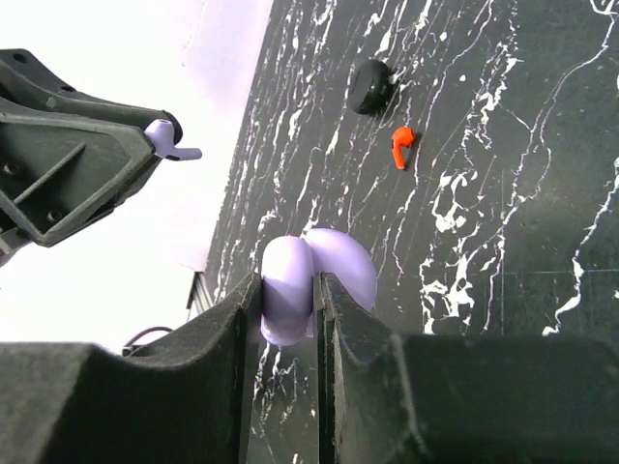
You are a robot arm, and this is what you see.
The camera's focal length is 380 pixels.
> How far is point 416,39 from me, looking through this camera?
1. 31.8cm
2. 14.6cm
1.
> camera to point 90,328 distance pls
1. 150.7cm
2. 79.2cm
2.
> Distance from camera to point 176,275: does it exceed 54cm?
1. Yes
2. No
1.
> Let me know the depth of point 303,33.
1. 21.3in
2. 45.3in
1.
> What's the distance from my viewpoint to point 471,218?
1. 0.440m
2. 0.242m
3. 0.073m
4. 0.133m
2.
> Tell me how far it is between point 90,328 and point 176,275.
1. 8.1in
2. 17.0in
1.
